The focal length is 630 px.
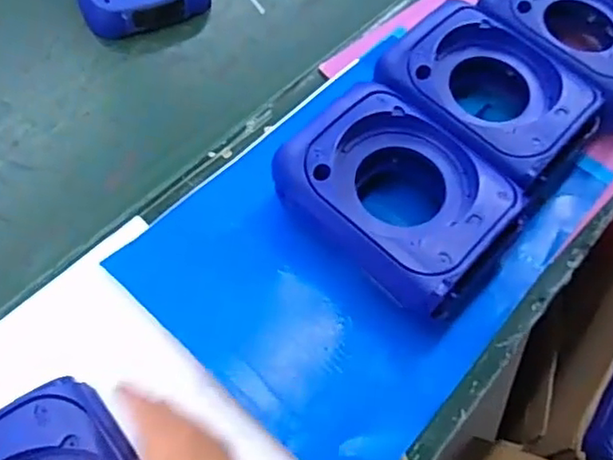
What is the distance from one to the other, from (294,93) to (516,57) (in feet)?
0.869

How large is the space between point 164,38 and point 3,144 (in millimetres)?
233

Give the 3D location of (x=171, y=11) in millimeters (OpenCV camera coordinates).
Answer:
(-172, -279, 794)

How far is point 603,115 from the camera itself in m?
0.719

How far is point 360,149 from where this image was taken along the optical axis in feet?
2.121

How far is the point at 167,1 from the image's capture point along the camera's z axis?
0.786 meters

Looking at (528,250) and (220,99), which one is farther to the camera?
(220,99)

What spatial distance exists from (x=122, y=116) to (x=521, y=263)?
492 mm

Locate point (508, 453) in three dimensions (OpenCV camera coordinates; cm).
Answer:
(30.4, 33.4, 96.6)

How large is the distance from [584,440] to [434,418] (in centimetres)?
37.1

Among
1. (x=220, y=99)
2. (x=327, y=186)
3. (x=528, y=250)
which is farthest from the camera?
(x=220, y=99)

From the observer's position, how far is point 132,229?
2.183ft

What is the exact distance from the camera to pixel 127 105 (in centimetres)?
75.8

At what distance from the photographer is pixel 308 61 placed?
2.642 feet

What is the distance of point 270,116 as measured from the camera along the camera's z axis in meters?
0.755

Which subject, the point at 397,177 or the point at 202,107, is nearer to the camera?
the point at 397,177

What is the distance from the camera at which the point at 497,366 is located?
0.640 metres

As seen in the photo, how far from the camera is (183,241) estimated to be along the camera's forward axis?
0.670m

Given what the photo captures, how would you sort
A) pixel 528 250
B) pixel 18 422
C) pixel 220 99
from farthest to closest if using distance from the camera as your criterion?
pixel 220 99, pixel 528 250, pixel 18 422

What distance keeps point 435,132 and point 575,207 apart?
0.675 feet

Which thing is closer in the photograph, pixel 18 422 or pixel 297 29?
pixel 18 422

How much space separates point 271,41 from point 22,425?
54.1cm

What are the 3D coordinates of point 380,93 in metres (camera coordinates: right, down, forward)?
(0.077, -0.145, 0.656)
